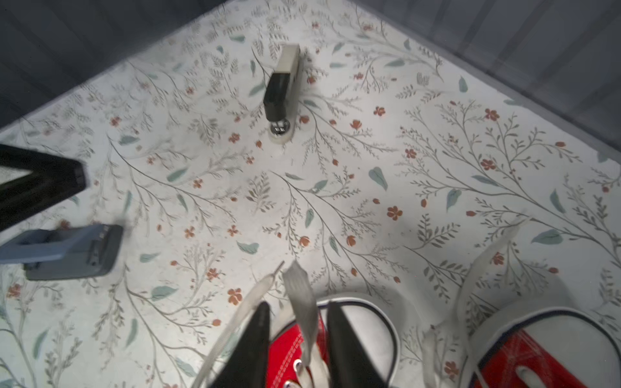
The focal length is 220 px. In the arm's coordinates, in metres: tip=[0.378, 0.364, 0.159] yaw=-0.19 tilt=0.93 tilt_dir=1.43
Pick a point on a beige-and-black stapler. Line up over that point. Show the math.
Beige-and-black stapler: at (282, 94)
Going straight down, the gripper lands at: (302, 314)
Error right in the image ~ -0.029 m
Error up in the image ~ 0.216 m
Image right, in the arm's axes = (cos(yaw), sin(yaw)) = (cos(-0.19), sin(-0.19)) = (0.982, -0.189)
Image up, in the arm's axes = (-sin(yaw), cos(yaw)) = (0.189, 0.982)
Move = error right * image right + error up * image up = -0.029 * (0.982, -0.189) + 0.216 * (0.189, 0.982) = (0.012, 0.218) m
Goal = tip + move = (0.378, 0.364) + (0.012, 0.218) = (0.390, 0.582) m
Distance to move = sqrt(0.012**2 + 0.218**2) = 0.218 m
Lined up before moving (within 0.02 m)? 0.218 >= 0.02, so no
